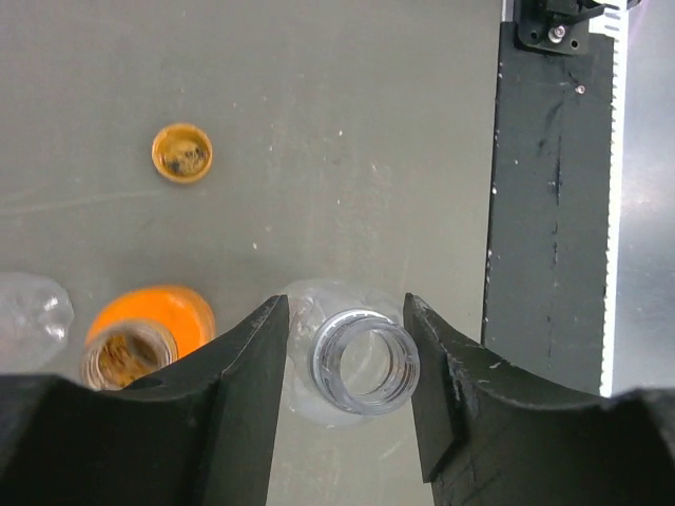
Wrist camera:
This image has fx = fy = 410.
Relative to the camera, the spot at (581, 235) sits at a depth of 0.362 m.
Going straight from the spot at (351, 52) to the spot at (231, 190) covers 0.149 m.
Looking through the camera, the spot at (208, 134) is about 0.306 m away.
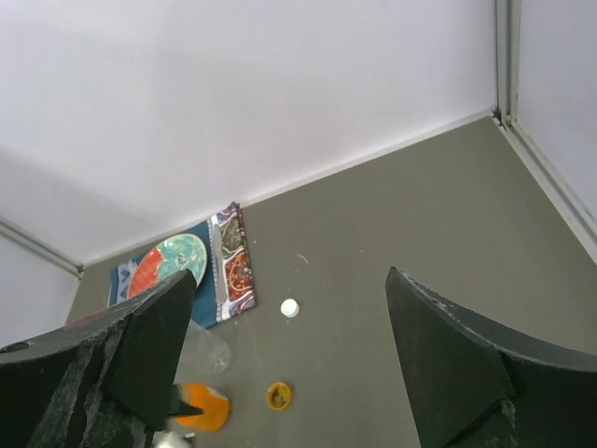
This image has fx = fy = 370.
Relative to the camera, the spot at (151, 395) sits at a depth of 0.105 m.
Going straight from the spot at (488, 409) to the spot at (41, 202) covers 1.066 m.
Looking through the camera, the spot at (496, 252) is about 0.575 m away.
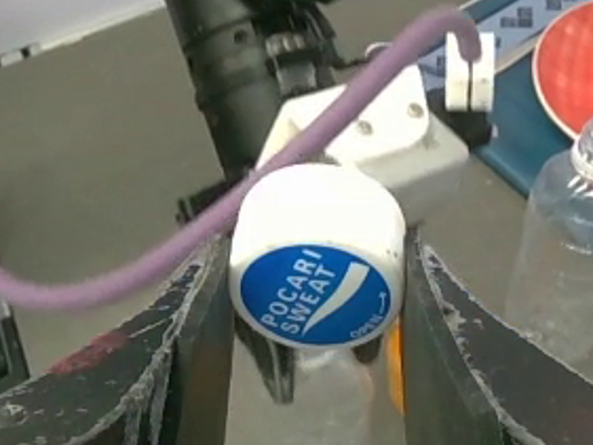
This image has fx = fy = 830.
Relative to the camera, the spot at (22, 68) sits at a depth of 0.800 m.
Going straight from the spot at (53, 273) to the spot at (216, 30) covers 0.387 m.
Looking through the camera, the spot at (53, 273) is about 0.655 m away.
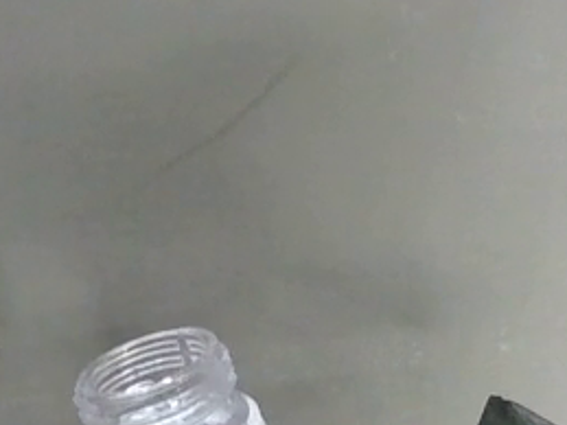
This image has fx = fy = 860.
Relative to the camera, the spot at (290, 115) sits at a depth of 0.153 m.
Going straight from the spot at (241, 180) to the spot at (443, 404) covers 0.062 m.
Looking through the camera, the spot at (443, 404) is about 0.173 m away.
